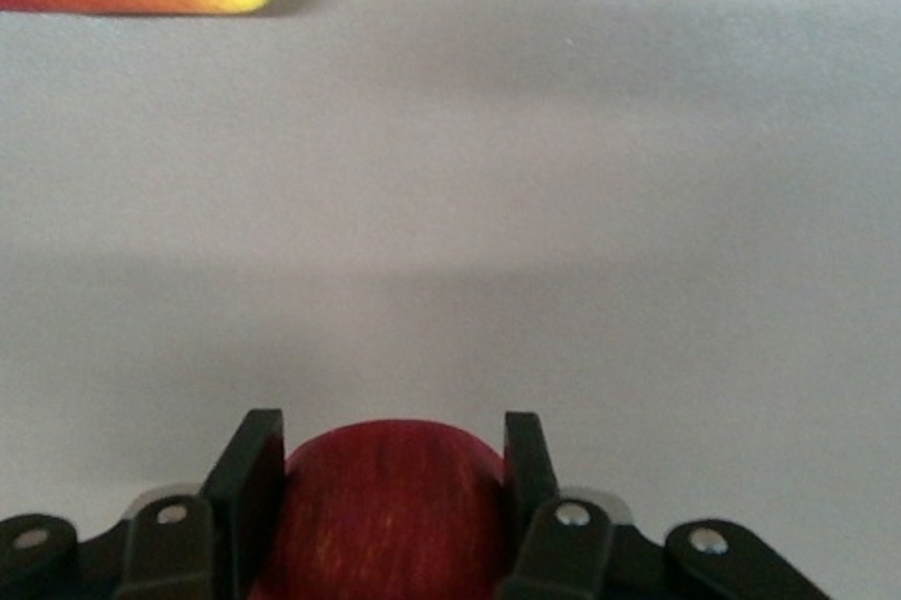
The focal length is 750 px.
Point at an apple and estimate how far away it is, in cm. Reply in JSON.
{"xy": [390, 553], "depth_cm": 11.8}
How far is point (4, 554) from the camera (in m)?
0.104
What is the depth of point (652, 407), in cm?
27.4
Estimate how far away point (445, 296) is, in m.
0.256
